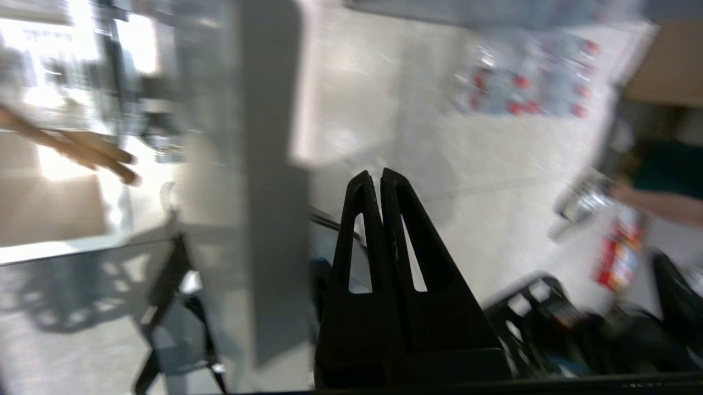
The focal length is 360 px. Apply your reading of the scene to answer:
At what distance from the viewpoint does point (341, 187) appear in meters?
1.02

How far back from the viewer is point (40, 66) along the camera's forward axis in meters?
0.62

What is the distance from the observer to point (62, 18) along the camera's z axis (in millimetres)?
609

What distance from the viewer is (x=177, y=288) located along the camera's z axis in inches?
25.90

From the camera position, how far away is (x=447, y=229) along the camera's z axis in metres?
1.33

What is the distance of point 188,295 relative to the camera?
665 millimetres

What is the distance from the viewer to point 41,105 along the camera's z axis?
631 millimetres
